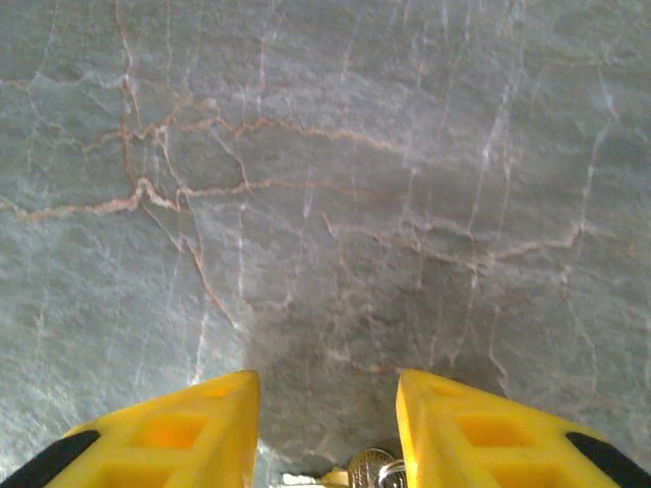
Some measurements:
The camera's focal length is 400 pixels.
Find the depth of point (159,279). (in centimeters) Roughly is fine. The camera is 11 cm from point (159,279).
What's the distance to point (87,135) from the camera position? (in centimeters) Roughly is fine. Looks like 11 cm.
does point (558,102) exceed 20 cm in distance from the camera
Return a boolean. false
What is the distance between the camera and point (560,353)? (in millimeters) 87 mm.
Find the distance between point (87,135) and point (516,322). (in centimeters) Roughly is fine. They're about 12 cm apart.
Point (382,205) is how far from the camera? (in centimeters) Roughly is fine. 9 cm.
